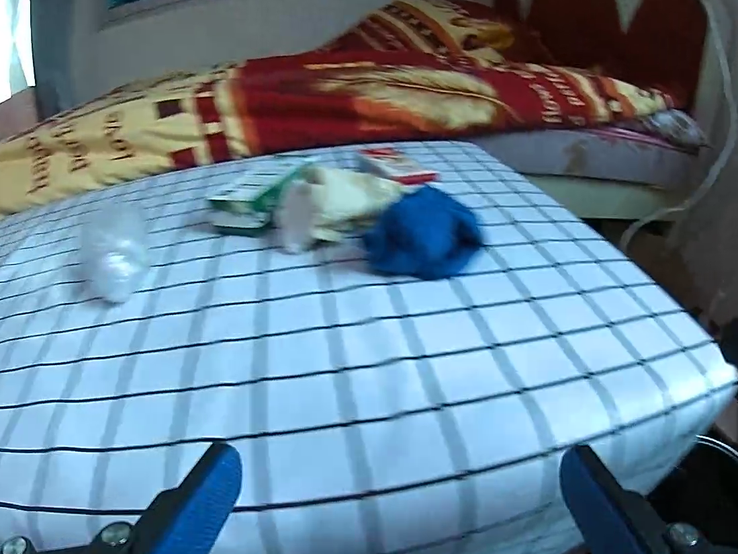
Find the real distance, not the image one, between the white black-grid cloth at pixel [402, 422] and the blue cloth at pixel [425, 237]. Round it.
13 centimeters

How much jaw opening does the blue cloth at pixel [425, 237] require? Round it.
7 centimeters

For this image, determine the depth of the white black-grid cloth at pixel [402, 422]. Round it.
20 centimeters

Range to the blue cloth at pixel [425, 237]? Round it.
27 centimeters

